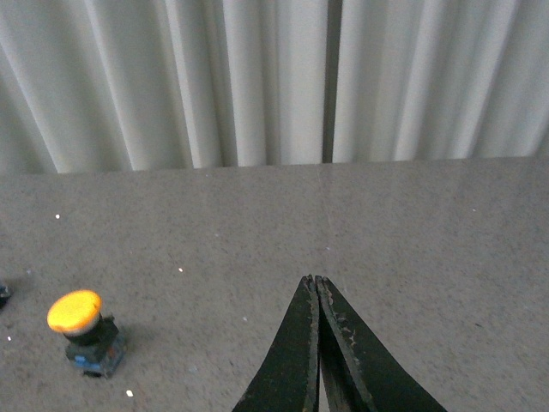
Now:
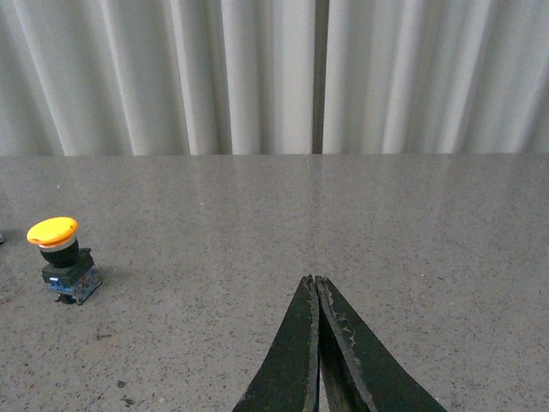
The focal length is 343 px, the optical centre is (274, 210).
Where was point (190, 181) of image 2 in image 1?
[200, 204]
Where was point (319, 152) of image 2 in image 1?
[329, 161]
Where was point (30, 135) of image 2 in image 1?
[17, 150]
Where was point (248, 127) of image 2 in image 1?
[254, 137]
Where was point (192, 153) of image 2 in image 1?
[195, 166]
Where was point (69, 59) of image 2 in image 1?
[55, 70]
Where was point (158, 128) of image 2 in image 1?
[157, 139]
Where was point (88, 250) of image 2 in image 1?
[111, 318]
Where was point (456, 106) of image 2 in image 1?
[472, 110]
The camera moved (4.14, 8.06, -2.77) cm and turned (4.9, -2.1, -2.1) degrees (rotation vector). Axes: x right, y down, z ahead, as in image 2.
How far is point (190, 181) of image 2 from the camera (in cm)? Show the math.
In image 1: (200, 204)
Lens distortion: small
Corrected for the turn = (200, 204) rotated by (-4.9, 2.1, 2.1) degrees = (213, 231)
Disparity in y = 231 − 181 = 50 px
Pixels from centre = 231 − 210 = 21 px
Depth = (focal length × move down − pixels from centre × move ahead) / disparity = (343 × 8.06 − 21 × (-2.77)) / 50 = (2764.58 − (-58.17)) / 50 = 2822.75 / 50 = 56.5 cm
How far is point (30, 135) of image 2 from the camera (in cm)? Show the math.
In image 1: (17, 150)
Lens distortion: small
Corrected for the turn = (17, 150) rotated by (-4.9, 2.1, 2.1) degrees = (41, 172)
Disparity in y = 172 − 135 = 37 px
Pixels from centre = 172 − 210 = -38 px
Depth = (focal length × move down − pixels from centre × move ahead) / disparity = (343 × 8.06 − (-38) × (-2.77)) / 37 = (2764.58 − 105.26) / 37 = 2659.32 / 37 = 71.9 cm
